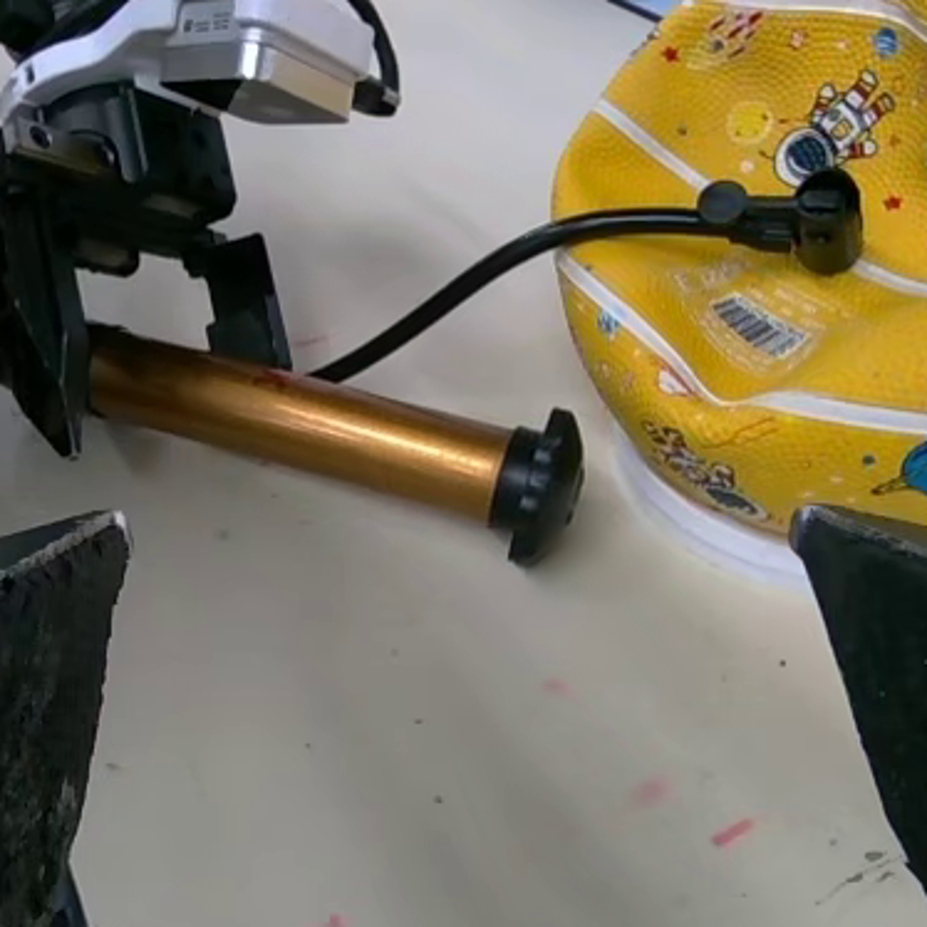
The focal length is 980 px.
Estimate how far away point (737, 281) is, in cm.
27.6
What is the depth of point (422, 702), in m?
0.24
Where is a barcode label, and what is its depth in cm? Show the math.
Position in the image: (742, 313)
Opposite edges: (717, 303), (793, 348)
Size in pixels = √((793 − 717)² + (348 − 303)²) = 88 px
True size ≈ 2.4 cm
Depth = focal length × true size ÷ size in pixels = 980 × 2.4 ÷ 88 = 26.7 cm
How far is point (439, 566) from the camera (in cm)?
27.9
